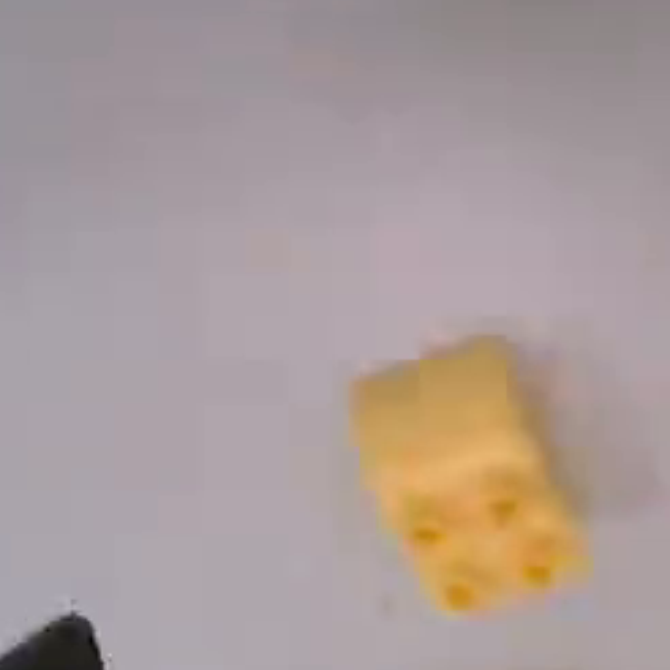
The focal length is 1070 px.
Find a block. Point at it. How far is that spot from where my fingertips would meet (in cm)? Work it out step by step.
Where the fingertips would meet: pixel (491, 668), depth ≈ 9.5 cm
Block: pixel (469, 477), depth ≈ 20.0 cm
Ahead = object depth - fingertip depth = 20.0 - 9.5 = 10.5 cm
Right of the fingertips ≈ -0.4 cm
Down from the fingertips ≈ 0.2 cm
Total distance = √(ahead² + right² + down²) = √(10.5² + (-0.4)² + 0.2²) = 10.5 cm
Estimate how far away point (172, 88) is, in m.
0.190
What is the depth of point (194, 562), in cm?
23.6
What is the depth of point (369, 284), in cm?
20.6
